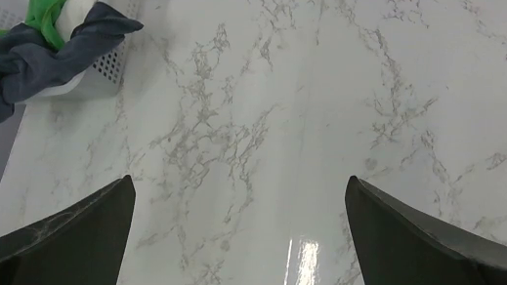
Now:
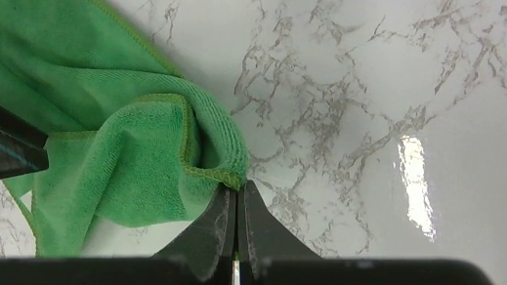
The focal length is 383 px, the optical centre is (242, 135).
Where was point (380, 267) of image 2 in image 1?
on the gripper
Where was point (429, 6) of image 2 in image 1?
out of view
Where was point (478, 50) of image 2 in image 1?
out of view
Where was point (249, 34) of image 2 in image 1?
hidden
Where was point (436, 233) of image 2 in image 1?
out of view
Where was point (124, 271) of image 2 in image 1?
on the gripper
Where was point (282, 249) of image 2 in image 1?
on the gripper
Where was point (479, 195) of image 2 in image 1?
out of view
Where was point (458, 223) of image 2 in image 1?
out of view
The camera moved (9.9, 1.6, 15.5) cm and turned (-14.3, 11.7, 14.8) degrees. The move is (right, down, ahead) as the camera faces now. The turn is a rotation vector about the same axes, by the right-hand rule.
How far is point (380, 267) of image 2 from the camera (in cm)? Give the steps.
Match in image 1: it moves with the camera, so can't triangulate
Estimated depth ≈ 3.4 cm
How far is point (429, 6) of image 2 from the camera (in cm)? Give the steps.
Match in image 1: out of view, so can't triangulate
Estimated depth ≈ 21.2 cm
